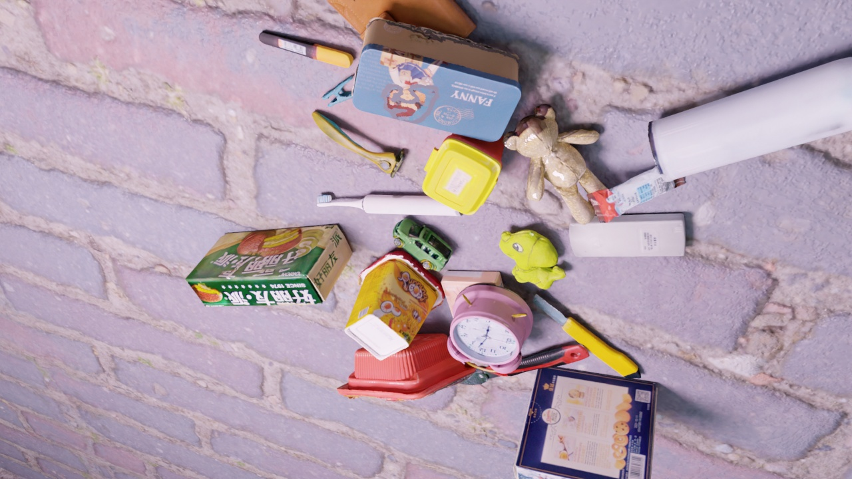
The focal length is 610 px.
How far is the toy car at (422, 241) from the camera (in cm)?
85.4
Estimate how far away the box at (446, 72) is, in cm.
64.8
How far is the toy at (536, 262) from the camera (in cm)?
81.4
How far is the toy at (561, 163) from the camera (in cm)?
69.8
